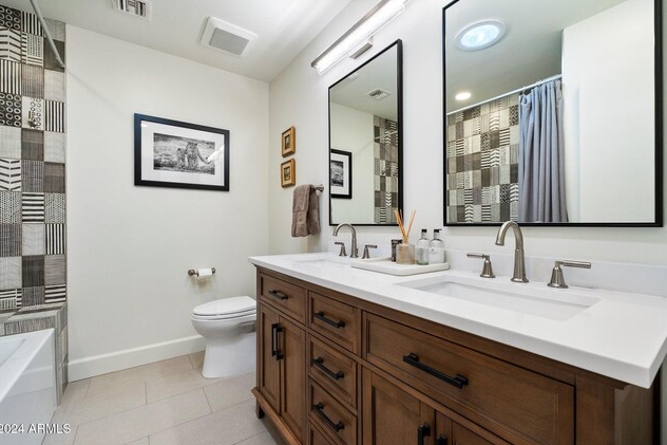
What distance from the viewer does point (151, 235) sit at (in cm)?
233

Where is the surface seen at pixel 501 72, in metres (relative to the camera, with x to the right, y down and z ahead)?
(0.66, -0.59, 1.15)

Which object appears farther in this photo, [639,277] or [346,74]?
[346,74]

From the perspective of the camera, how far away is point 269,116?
9.46ft

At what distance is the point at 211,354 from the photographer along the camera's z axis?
6.84 feet

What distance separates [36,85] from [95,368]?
1.98 m

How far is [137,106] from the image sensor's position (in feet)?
7.49

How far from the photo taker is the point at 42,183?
76.7 inches

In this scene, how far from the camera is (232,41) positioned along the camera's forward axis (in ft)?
7.24

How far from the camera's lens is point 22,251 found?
1902mm

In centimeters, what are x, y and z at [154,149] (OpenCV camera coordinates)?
(-143, -58, 234)

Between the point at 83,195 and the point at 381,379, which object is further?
the point at 83,195

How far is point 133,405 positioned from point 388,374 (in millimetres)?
1754

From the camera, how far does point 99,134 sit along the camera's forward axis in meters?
2.15

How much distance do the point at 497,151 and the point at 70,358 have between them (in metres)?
2.88

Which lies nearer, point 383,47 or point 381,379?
point 381,379

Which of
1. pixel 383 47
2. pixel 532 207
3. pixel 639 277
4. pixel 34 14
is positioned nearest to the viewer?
pixel 639 277

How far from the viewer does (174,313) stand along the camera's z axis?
240 centimetres

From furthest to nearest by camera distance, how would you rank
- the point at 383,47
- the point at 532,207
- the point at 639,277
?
the point at 383,47 > the point at 532,207 > the point at 639,277

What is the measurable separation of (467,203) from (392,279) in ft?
1.61

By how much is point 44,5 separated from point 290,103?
164cm

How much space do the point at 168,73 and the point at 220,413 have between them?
8.29 ft

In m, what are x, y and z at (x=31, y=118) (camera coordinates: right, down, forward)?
(-1.98, -0.68, 1.92)
